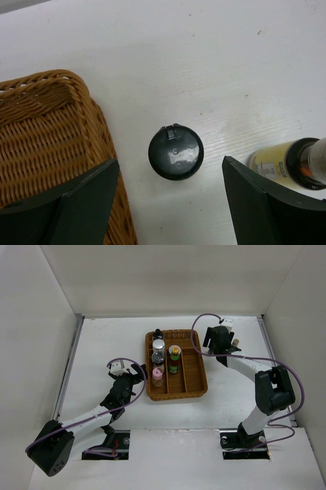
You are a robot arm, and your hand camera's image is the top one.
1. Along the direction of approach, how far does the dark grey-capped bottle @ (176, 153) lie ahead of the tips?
10 mm.
